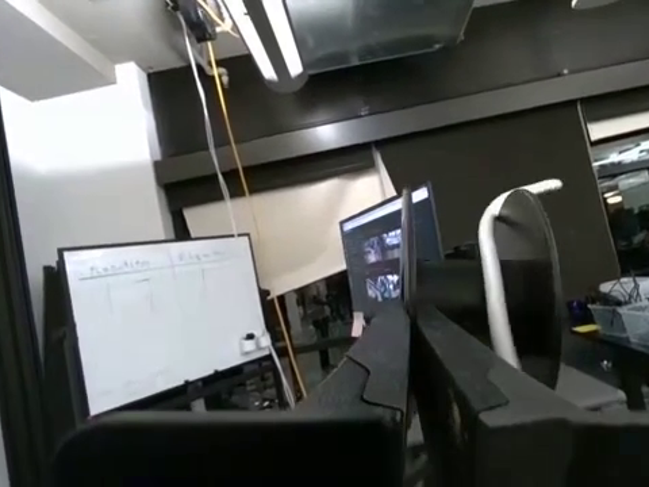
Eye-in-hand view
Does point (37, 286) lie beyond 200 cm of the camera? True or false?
true
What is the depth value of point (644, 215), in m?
3.335
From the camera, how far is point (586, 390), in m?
0.856
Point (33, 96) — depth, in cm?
342.8
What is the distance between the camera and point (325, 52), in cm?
300.6
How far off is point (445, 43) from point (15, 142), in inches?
120.1
